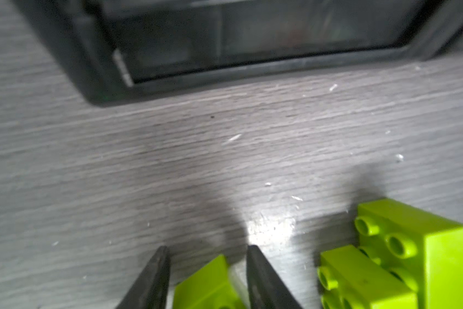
Operator: Which edge of the lime green brick at x=409, y=240, right or left as the camera sees it, should a person grab to hold it at the end nearest the gripper?
Robot: Left.
Operator: If the image were mirrored left to right before planning, on which side, right or left, would the lime green brick at x=409, y=240 appear?
Robot: Left.
Operator: If the photo is rotated 90 degrees clockwise, which ends up farther left: the lime green lego at x=365, y=297 or the lime green brick at x=409, y=240?
Robot: The lime green lego.
Operator: Cropping away the lower part of the picture bit by bit, which of the lime green brick at x=409, y=240 or the lime green lego at x=365, y=297 is the last to remain?
Robot: The lime green brick.
